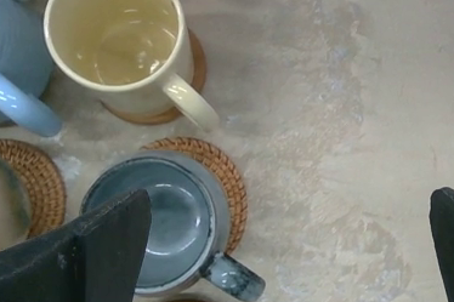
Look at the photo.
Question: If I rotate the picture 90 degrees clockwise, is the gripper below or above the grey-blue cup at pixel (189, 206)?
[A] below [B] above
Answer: [A] below

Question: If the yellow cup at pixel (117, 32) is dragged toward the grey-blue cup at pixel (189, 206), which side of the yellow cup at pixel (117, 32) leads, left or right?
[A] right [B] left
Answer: [A] right

